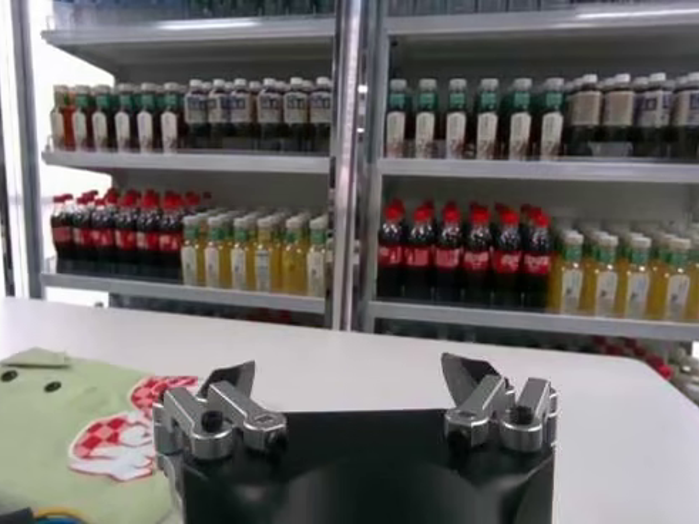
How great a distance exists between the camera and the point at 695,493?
38.6cm

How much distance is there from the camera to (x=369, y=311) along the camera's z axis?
1185 mm

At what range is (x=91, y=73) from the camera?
1.891 m

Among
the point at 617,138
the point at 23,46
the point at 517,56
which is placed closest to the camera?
the point at 617,138

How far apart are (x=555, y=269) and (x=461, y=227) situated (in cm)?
24.3

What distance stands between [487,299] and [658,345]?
1.677 ft

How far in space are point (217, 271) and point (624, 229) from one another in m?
1.062

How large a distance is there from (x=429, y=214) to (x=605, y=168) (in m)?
0.405

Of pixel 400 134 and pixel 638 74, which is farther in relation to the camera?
pixel 638 74

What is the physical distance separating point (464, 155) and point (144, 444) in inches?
39.23

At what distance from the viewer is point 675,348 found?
1.295 metres

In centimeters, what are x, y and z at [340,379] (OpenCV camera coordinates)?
(-1.1, 14.2, 56.9)

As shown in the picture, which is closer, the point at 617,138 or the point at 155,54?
the point at 617,138

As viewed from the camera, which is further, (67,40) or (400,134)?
(67,40)

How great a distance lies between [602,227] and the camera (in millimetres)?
1258

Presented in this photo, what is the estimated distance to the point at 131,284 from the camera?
4.307ft

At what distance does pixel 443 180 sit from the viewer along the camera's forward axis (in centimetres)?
143.5

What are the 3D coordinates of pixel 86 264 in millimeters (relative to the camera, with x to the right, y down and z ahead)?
(-781, 6, 1374)

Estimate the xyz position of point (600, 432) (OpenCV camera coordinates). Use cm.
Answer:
(25.2, 17.1, 47.6)

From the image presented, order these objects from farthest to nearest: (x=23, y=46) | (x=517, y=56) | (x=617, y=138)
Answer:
(x=23, y=46) > (x=517, y=56) > (x=617, y=138)

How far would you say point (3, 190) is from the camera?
4.197 ft

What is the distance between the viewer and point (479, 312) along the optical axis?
1144 millimetres

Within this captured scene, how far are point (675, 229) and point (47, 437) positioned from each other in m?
1.357
